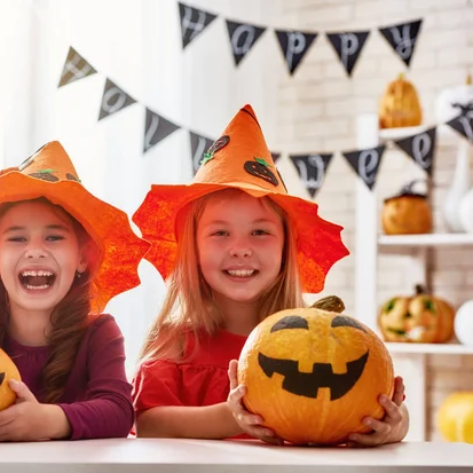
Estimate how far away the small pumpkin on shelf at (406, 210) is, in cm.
394.7
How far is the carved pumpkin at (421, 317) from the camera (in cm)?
386.7
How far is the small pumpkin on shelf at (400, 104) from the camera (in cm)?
396.1
